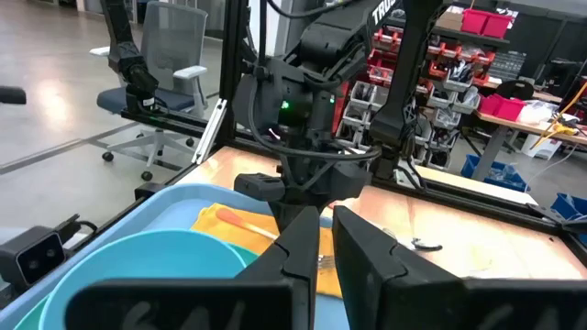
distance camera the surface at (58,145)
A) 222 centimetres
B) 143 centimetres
A)
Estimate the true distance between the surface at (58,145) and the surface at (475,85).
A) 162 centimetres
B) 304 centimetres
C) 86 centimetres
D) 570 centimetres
B)
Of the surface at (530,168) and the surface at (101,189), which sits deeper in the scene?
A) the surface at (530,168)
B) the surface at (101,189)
A)
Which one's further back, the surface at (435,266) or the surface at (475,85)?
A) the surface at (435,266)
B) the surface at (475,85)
B)
